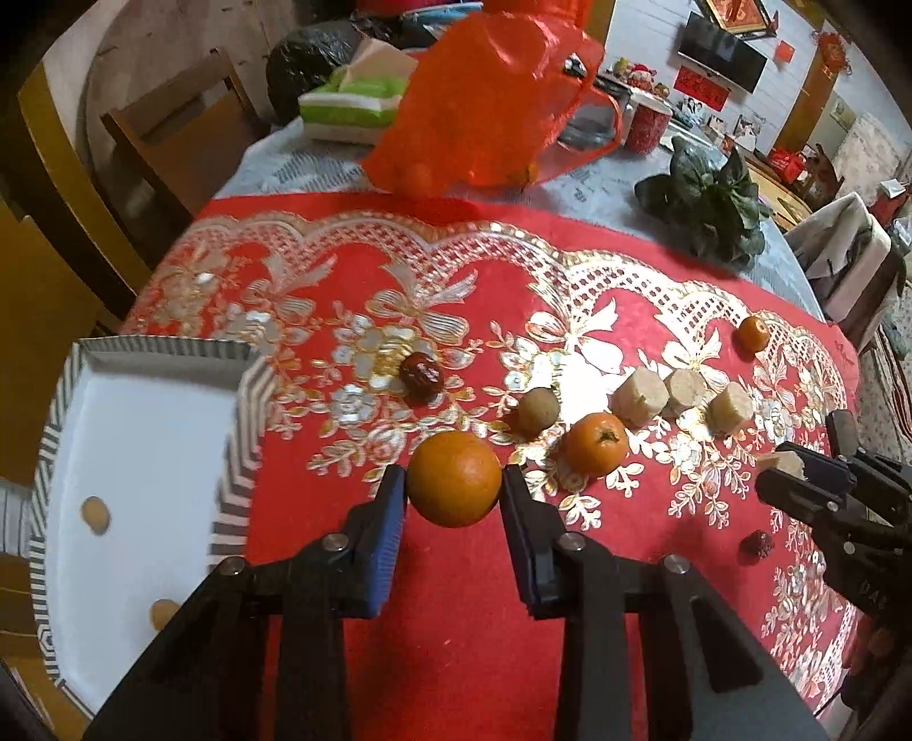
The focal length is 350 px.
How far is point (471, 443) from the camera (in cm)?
11.3
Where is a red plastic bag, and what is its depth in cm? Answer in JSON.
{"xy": [489, 98], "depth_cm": 19.3}
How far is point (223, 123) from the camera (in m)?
0.511
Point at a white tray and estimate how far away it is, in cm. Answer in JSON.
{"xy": [153, 426], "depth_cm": 18.0}
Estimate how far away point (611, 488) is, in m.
0.183
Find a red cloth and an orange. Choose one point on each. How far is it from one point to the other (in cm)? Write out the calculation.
Red cloth: at (343, 279), depth ≈ 23.9 cm
Orange: at (454, 469), depth ≈ 10.6 cm
Difference across the image ≈ 13.1 cm
Depth difference = 23.9 − 10.6 = 13.3 cm
Distance = √(difference across the image² + depth difference²) = √(13.1² + 13.3²) = 18.7 cm
